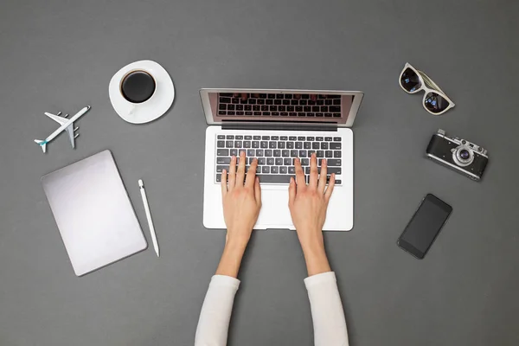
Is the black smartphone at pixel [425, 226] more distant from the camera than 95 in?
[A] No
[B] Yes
A
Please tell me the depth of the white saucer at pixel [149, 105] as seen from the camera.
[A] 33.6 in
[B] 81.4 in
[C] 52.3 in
C
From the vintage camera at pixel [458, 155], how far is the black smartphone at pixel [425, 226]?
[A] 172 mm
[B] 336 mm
A
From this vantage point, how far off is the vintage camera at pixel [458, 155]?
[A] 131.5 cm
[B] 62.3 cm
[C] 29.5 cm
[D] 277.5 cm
A
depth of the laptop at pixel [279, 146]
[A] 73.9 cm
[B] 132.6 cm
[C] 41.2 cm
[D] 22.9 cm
B
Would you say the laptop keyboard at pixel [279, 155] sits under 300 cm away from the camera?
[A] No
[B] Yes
B
